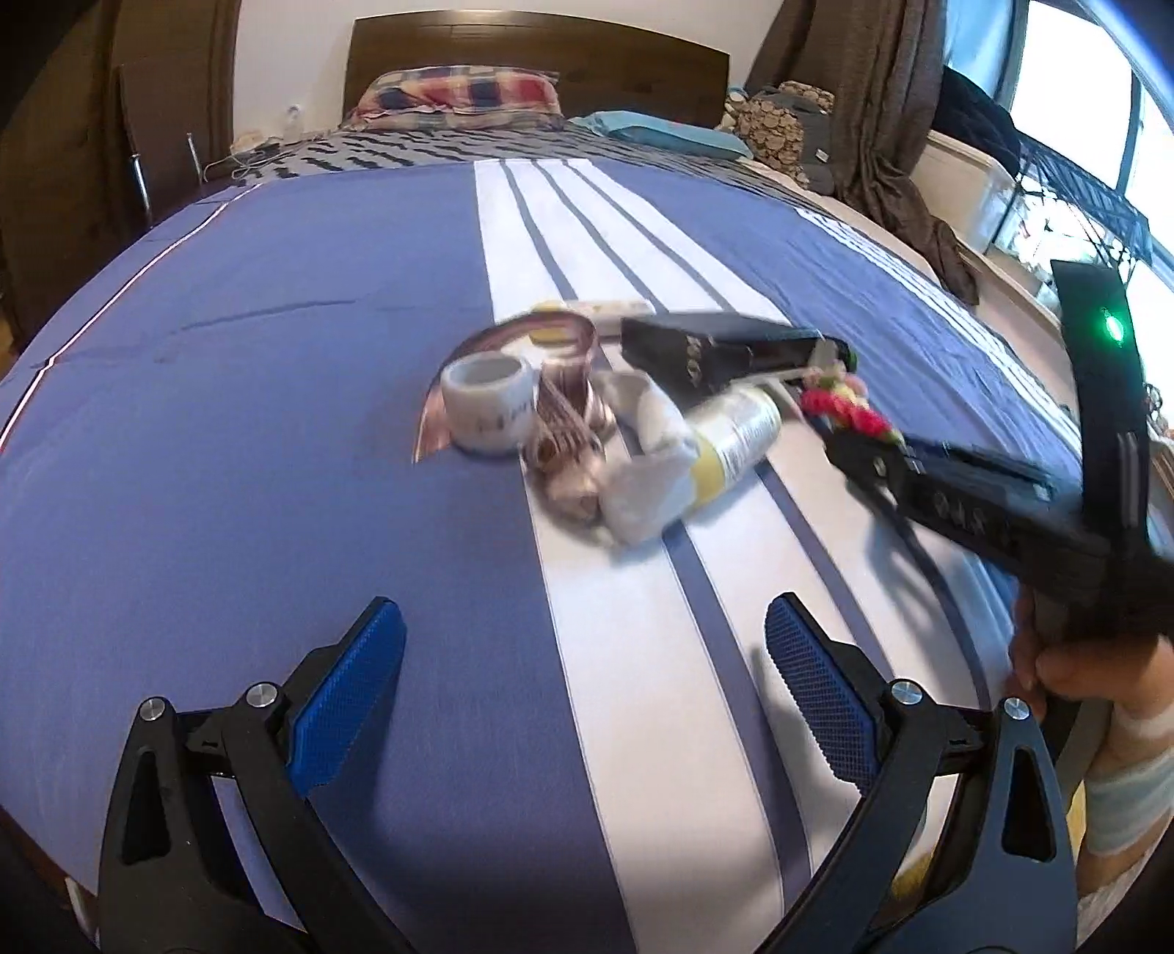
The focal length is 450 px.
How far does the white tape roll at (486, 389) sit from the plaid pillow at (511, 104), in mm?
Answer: I get 1364 millimetres.
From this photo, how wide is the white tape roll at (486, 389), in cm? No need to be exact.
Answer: Close to 3 centimetres.
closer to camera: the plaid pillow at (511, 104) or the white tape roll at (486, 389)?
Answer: Looks like the white tape roll.
